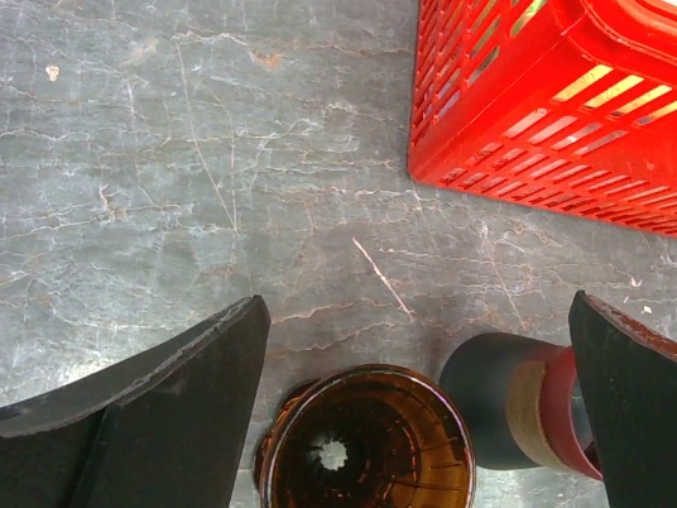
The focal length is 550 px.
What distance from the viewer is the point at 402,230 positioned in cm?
37.8

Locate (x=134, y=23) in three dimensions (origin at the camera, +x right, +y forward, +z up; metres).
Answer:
(-0.126, 0.360, 0.145)

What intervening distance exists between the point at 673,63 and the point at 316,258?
0.24 metres

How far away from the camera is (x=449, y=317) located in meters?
0.37

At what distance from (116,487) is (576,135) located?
0.25 metres

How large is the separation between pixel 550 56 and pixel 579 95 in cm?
3.1

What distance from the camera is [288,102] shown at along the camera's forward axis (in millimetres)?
375

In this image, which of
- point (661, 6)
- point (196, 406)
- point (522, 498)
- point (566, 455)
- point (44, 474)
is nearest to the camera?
point (44, 474)

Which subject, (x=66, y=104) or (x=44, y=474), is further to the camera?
(x=66, y=104)

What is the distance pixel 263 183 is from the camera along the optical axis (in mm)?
360

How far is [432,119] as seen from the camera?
33.0 centimetres

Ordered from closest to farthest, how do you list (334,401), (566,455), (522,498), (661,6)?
1. (661,6)
2. (566,455)
3. (334,401)
4. (522,498)

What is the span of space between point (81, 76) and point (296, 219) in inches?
5.89

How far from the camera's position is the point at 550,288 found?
15.68 inches

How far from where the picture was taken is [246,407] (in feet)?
0.45

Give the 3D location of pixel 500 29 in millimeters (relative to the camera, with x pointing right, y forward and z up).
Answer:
(72, 233, 101)

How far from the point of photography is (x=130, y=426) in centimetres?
8.6

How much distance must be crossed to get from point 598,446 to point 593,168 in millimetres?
214

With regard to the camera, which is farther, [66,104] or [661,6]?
[66,104]

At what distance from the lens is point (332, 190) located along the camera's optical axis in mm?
370

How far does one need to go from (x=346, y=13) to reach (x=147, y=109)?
15.8 cm

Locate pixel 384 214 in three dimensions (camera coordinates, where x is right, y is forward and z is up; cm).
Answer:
(3.3, 37.7, 2.8)

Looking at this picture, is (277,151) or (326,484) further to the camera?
(277,151)
